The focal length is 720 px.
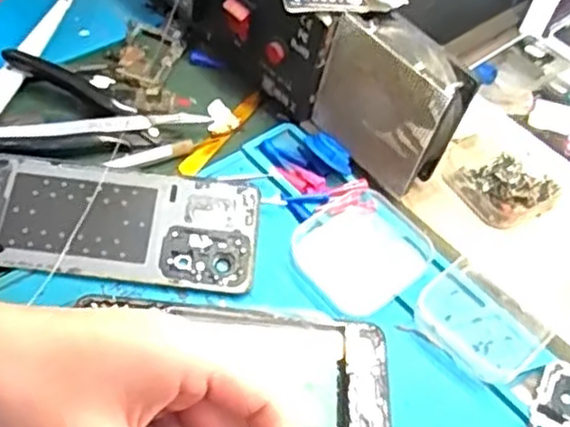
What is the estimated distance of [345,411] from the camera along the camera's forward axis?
1.126ft

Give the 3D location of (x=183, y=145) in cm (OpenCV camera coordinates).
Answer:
(-6.3, -4.2, 44.8)

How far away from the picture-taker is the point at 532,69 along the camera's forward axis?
54.4 cm

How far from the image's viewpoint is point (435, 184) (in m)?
0.464

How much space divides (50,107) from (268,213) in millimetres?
158

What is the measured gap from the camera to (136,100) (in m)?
0.466

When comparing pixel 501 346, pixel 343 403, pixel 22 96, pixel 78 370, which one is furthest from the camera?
pixel 22 96

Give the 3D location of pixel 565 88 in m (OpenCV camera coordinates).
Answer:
(0.199, -0.087, 0.541)

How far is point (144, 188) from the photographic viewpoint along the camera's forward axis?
16.24 inches

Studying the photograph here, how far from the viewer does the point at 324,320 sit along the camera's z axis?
1.232 ft

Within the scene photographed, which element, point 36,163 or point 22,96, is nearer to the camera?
point 36,163

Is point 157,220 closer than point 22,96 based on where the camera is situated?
Yes

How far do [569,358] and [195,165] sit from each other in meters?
0.238

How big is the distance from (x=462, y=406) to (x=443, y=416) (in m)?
0.012

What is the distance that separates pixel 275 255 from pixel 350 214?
0.052 metres

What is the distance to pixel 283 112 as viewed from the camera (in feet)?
1.557

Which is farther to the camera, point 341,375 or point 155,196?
point 155,196

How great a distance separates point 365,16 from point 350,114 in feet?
0.198

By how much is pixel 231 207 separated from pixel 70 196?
3.60 inches

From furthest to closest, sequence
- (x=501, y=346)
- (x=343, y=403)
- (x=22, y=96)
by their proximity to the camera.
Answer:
(x=22, y=96) → (x=501, y=346) → (x=343, y=403)

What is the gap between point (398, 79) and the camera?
0.404m

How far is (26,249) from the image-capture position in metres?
0.382

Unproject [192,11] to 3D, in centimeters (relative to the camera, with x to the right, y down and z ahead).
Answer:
(-6.1, -13.2, 48.3)
